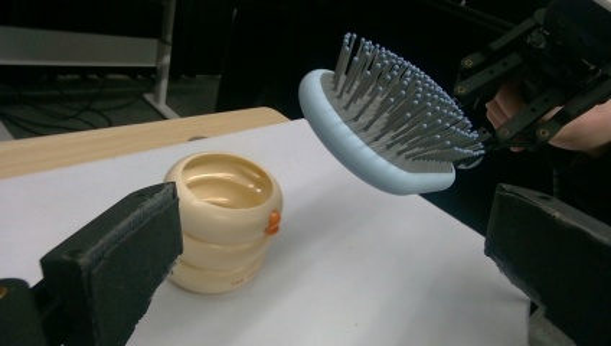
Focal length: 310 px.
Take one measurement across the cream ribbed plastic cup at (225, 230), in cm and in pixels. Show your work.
Real span ≈ 12.4 cm
Opposite edges: (222, 153), (228, 290)
Span in pixels = √((228 − 222)² + (290 − 153)²) = 137 px
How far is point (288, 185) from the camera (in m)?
0.47
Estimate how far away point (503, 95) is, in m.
0.25
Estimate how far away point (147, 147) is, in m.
0.46
